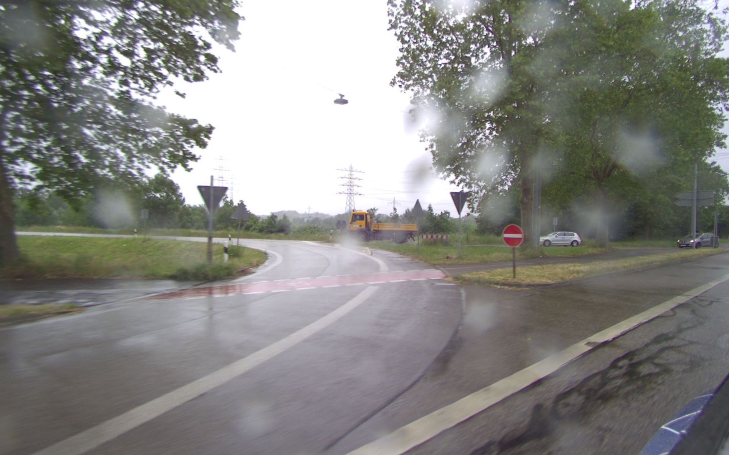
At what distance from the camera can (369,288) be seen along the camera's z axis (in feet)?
33.2

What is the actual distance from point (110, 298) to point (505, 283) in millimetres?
9747

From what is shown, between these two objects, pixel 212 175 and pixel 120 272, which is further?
pixel 212 175

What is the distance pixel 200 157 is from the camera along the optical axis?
14141 mm

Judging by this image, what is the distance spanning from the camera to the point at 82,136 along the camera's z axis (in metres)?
14.0

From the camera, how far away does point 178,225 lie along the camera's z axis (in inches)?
2126

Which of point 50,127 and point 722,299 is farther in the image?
point 50,127

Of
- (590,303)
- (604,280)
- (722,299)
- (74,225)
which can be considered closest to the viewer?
(590,303)

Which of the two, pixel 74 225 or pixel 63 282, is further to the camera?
pixel 74 225

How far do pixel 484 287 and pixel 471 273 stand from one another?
7.83ft

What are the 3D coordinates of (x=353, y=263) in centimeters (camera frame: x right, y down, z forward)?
(-46, 148, 1718)

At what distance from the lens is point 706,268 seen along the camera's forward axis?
16.2 m

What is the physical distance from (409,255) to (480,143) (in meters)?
6.30

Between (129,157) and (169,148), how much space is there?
3373 mm

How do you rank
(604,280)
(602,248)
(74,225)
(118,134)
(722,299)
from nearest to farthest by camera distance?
(722,299) → (604,280) → (118,134) → (602,248) → (74,225)

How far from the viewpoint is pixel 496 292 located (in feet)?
30.9

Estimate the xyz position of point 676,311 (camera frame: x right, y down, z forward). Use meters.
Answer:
(5.67, 1.47, 7.55)

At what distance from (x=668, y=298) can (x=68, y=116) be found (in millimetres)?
16308

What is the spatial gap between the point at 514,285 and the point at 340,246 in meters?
18.3

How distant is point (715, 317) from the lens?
715cm

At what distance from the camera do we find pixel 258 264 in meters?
17.3

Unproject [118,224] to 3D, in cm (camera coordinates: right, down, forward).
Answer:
(-3816, -40, 6133)

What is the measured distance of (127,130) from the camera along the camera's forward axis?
14.3 metres
